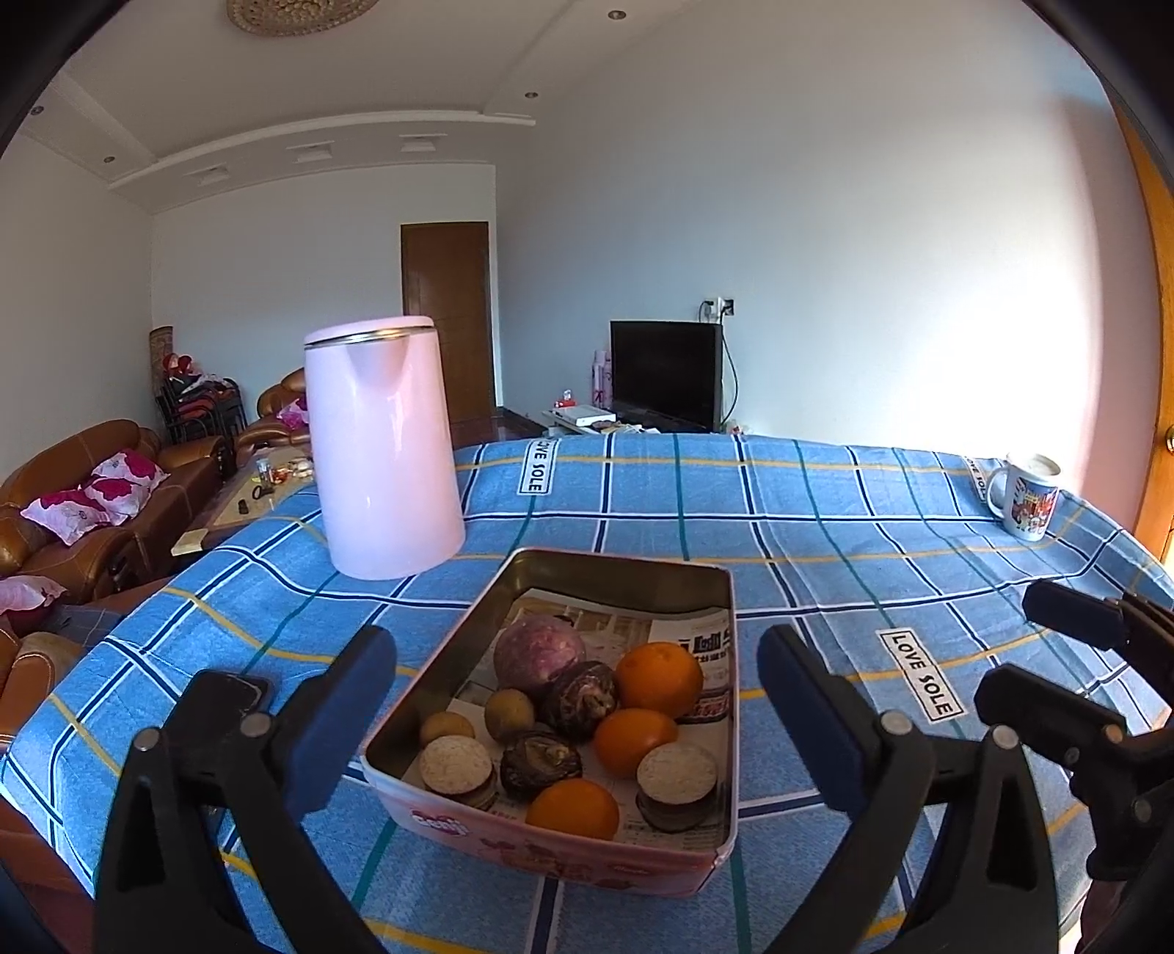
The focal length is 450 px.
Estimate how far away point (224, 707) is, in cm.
19.1
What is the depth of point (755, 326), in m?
1.570
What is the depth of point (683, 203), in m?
1.704
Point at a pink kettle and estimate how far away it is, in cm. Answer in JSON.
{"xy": [382, 448], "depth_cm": 33.0}
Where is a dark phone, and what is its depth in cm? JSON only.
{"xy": [228, 694], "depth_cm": 20.2}
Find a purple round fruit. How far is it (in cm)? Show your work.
Location: (540, 650)
Edges: (497, 685), (569, 621)
Apparent span = sqrt((569 - 497)**2 + (685 - 621)**2) = 96 px
Real span ~ 5.1 cm
Depth = focal length * real span / apparent span = 450 * 5.1 / 96 = 23.9 cm
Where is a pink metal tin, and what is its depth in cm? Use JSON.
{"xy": [547, 856], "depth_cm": 12.7}
